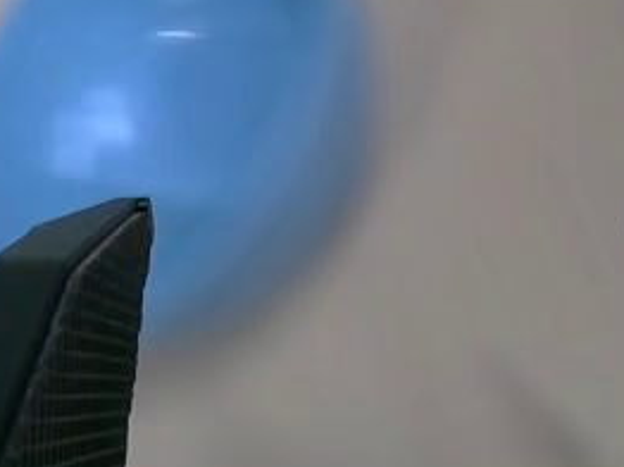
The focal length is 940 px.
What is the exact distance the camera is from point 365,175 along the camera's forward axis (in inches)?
9.85

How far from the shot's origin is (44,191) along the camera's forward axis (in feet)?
0.91

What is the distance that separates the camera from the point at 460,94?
24.2 cm

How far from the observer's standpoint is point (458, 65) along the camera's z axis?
246 mm

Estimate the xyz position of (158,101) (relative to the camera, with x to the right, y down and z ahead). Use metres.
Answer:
(-0.048, -0.041, 0.290)

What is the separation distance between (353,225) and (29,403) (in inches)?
7.25

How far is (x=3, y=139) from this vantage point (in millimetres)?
277

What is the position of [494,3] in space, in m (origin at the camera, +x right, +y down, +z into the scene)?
(0.049, -0.062, 0.247)

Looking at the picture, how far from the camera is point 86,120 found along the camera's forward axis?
286 millimetres

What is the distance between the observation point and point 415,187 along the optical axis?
239 millimetres

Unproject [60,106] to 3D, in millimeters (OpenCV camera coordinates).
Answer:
(-77, -39, 284)

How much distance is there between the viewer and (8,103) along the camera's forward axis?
28.0cm

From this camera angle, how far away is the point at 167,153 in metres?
0.28
